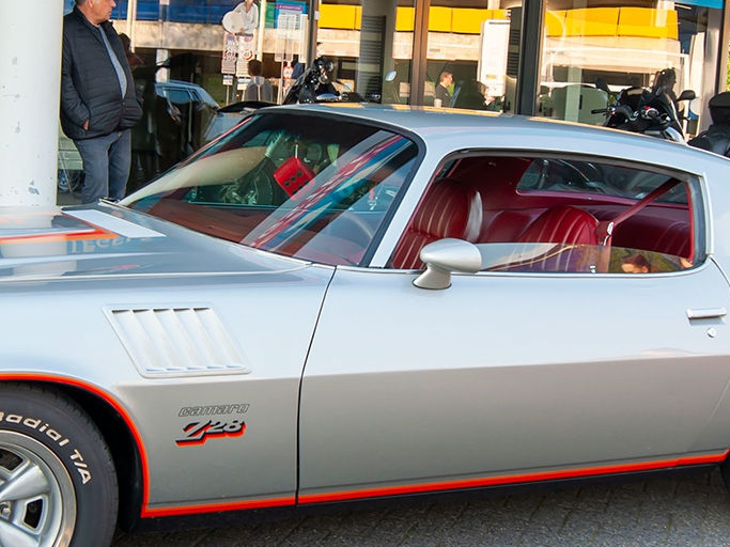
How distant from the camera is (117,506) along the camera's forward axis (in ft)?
10.2

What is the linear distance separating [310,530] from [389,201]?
1.15m

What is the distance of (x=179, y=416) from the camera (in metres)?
3.08

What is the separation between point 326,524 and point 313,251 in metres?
1.04

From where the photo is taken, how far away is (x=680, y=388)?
12.8 ft

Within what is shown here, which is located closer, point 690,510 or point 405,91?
point 690,510

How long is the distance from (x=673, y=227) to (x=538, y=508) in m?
1.12

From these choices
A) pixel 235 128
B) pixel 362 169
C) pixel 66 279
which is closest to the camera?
pixel 66 279

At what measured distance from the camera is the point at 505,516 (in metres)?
4.27

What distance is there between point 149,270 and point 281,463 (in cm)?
65

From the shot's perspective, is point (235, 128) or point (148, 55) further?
point (148, 55)

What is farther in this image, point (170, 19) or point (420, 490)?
point (170, 19)

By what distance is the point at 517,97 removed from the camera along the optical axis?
51.2 feet

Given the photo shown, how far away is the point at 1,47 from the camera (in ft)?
24.9

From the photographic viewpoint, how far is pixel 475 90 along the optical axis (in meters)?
14.7

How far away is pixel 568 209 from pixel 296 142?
978mm

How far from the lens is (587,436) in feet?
12.3

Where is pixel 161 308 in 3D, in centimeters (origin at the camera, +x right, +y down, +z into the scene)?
(-54, 9, 311)

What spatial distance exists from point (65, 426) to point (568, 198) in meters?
2.05

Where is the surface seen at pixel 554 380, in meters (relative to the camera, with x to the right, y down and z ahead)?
(0.56, 0.32, 3.64)

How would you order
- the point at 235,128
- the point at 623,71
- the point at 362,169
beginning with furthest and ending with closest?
the point at 623,71 → the point at 235,128 → the point at 362,169

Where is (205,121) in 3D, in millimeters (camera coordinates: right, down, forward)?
(-1586, -1517, 11515)

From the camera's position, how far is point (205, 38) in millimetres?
11299
